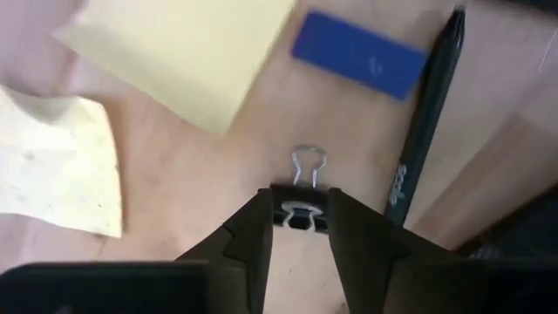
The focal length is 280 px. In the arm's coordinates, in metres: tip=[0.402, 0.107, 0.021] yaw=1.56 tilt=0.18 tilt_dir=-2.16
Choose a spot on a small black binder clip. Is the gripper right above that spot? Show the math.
Small black binder clip: at (302, 212)
Going straight down, the gripper lands at: (308, 179)
Gap right in the picture ≈ -0.003 m
Gap up in the picture ≈ -0.015 m
Picture right, in the arm's axes = (cos(yaw), sin(yaw)) = (cos(1.56), sin(1.56)) = (0.011, 1.000)
Picture up, in the arm's axes = (-sin(yaw), cos(yaw)) = (-1.000, 0.011)
Move = gap right * picture right + gap up * picture up = -0.003 * (0.011, 1.000) + (-0.015) * (-1.000, 0.011) = (0.015, -0.003) m
Goal = tip + move = (0.402, 0.107) + (0.015, -0.003) = (0.417, 0.104) m
Distance to move = sqrt(0.015^2 + (-0.003)^2) = 0.015 m
Lined up (within 0.02 m)? 0.015 < 0.02, so yes
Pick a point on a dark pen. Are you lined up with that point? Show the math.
Dark pen: at (424, 143)
Going straight down, the gripper lands at: (308, 179)
Gap right in the picture ≈ 0.049 m
Gap up in the picture ≈ 0.021 m
Picture right, in the arm's axes = (cos(yaw), sin(yaw)) = (cos(1.56), sin(1.56)) = (0.011, 1.000)
Picture up, in the arm's axes = (-sin(yaw), cos(yaw)) = (-1.000, 0.011)
Move = gap right * picture right + gap up * picture up = 0.049 * (0.011, 1.000) + 0.021 * (-1.000, 0.011) = (-0.020, 0.049) m
Goal = tip + move = (0.402, 0.107) + (-0.020, 0.049) = (0.382, 0.156) m
Distance to move = sqrt((-0.020)^2 + 0.049^2) = 0.053 m
Lined up (within 0.02 m)? 0.053 >= 0.02, so no
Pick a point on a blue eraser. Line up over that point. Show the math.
Blue eraser: at (359, 53)
Going straight down, the gripper lands at: (308, 179)
Gap right in the picture ≈ 0.018 m
Gap up in the picture ≈ 0.056 m
Picture right, in the arm's axes = (cos(yaw), sin(yaw)) = (cos(1.56), sin(1.56)) = (0.011, 1.000)
Picture up, in the arm's axes = (-sin(yaw), cos(yaw)) = (-1.000, 0.011)
Move = gap right * picture right + gap up * picture up = 0.018 * (0.011, 1.000) + 0.056 * (-1.000, 0.011) = (-0.056, 0.019) m
Goal = tip + move = (0.402, 0.107) + (-0.056, 0.019) = (0.346, 0.126) m
Distance to move = sqrt((-0.056)^2 + 0.019^2) = 0.059 m
Already lined up (within 0.02 m)? 0.059 >= 0.02, so no
